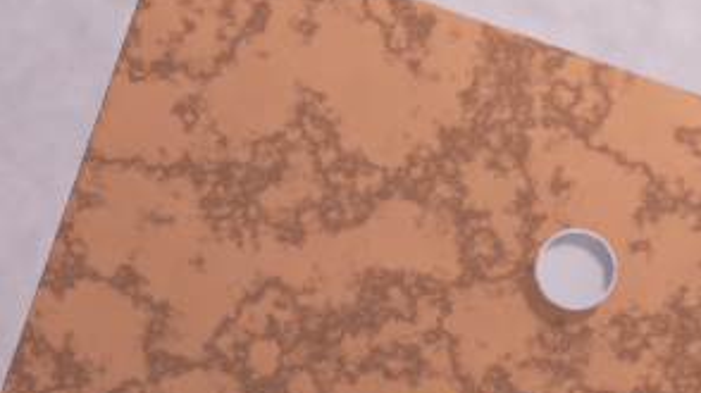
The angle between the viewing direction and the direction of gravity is 6 degrees.
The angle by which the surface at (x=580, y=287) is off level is 1 degree.
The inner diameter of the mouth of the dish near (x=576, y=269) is 6.9cm.
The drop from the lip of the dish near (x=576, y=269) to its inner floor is 1.0cm.
